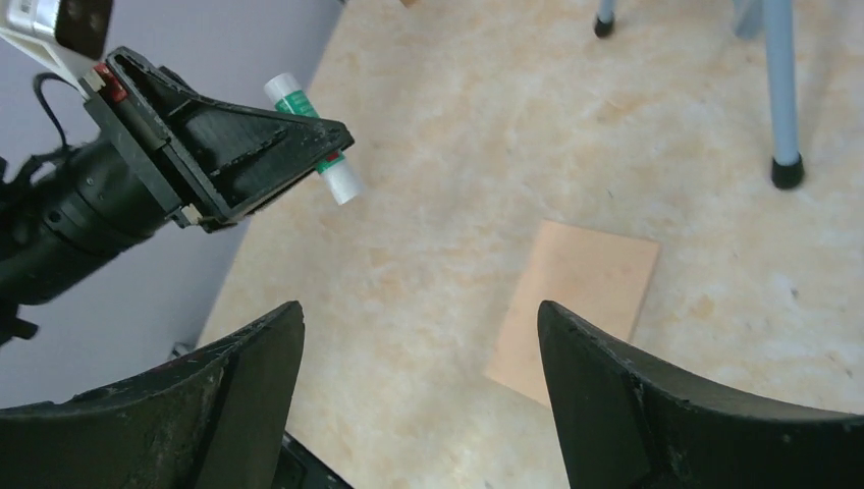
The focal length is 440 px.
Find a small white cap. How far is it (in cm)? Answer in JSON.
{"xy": [340, 177], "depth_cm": 26.2}
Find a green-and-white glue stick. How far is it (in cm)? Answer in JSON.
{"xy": [283, 91], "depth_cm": 25.1}
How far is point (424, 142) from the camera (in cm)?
57.3
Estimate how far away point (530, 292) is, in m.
0.419
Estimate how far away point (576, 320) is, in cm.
12.0
